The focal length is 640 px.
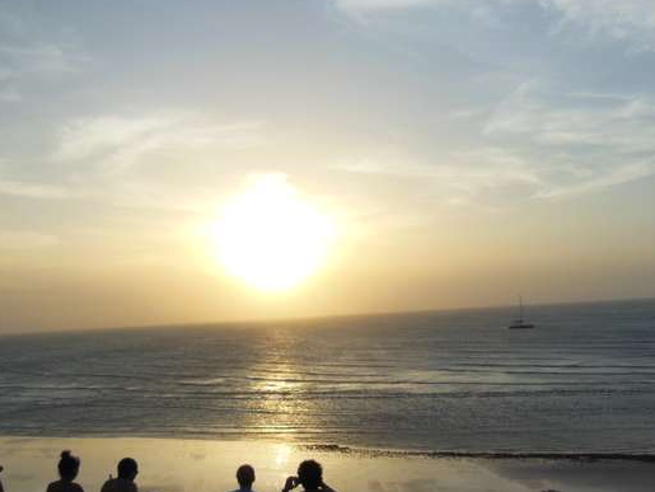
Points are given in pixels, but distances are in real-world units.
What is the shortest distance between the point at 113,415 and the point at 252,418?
691 centimetres

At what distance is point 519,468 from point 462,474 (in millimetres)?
1942

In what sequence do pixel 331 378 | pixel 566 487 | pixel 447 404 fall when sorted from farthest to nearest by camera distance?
pixel 331 378
pixel 447 404
pixel 566 487

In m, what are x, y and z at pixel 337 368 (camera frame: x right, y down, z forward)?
(0.94, 10.97, 56.44)

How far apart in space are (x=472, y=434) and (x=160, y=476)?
11356 mm

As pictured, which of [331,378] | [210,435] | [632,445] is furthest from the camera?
[331,378]

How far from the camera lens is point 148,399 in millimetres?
36754

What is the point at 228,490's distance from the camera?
14.3 m

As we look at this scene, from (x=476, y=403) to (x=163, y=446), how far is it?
601 inches

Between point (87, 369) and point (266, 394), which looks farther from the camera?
point (87, 369)

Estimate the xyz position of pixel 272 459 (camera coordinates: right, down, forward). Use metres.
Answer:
(-1.61, 6.34, 18.67)

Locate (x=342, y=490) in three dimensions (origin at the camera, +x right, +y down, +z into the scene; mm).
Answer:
(356, 5677, 14510)

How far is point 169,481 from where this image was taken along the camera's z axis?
1553 cm

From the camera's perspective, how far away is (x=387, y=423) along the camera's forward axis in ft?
83.4

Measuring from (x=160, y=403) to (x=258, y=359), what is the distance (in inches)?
1522

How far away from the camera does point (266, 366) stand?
61798 mm

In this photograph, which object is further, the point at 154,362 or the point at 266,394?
the point at 154,362

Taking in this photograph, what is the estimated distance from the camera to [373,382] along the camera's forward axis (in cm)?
4255

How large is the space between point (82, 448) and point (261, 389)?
21.0 m

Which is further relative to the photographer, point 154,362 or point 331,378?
point 154,362

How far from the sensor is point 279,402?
3458cm

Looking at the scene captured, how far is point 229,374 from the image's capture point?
54887 mm

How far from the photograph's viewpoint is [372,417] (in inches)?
1077
